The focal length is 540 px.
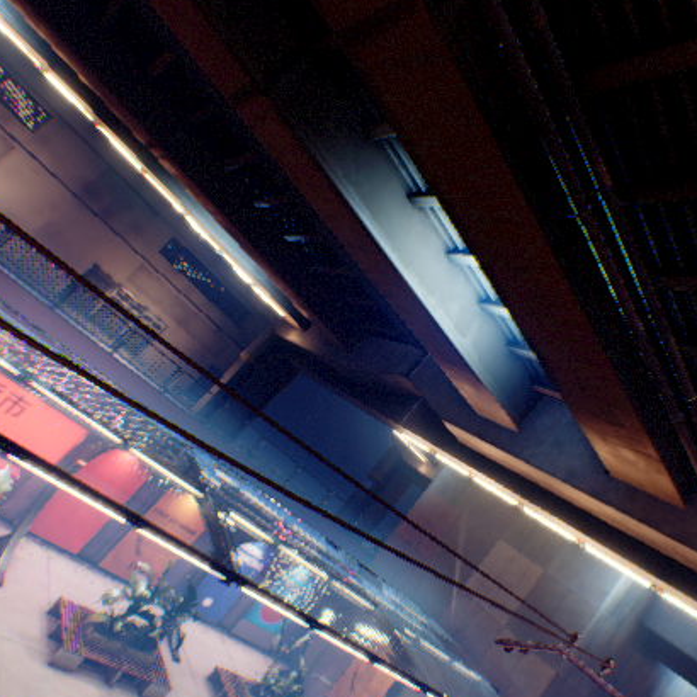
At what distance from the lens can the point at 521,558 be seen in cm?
2417

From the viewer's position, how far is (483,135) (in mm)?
7134

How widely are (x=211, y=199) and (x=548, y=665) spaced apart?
22534mm

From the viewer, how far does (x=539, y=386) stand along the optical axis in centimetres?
1568

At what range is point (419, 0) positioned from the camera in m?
6.28

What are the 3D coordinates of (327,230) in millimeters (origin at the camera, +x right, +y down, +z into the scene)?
(-627, -4262, 20435)

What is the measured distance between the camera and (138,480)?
2330 centimetres

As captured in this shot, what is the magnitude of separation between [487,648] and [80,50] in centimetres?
2693

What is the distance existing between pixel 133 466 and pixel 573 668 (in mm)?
19802

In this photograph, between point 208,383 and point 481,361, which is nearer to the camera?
point 481,361

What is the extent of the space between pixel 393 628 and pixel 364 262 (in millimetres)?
10797

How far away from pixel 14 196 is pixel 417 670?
37115 mm

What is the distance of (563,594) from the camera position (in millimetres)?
21758

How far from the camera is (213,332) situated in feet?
148

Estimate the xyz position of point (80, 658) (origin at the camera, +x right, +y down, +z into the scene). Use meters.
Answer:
(-7.75, 9.18, 16.58)

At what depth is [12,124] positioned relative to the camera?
121 feet

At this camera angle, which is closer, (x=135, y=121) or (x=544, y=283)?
(x=544, y=283)

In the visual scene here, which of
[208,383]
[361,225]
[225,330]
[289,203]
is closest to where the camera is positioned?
[361,225]

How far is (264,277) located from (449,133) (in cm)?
2206

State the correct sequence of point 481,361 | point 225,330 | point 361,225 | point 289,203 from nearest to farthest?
point 361,225, point 481,361, point 289,203, point 225,330

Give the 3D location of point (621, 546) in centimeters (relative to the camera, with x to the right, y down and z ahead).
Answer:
(712, 515, 1306)

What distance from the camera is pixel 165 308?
43.1 m

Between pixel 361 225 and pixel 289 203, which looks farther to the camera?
pixel 289 203
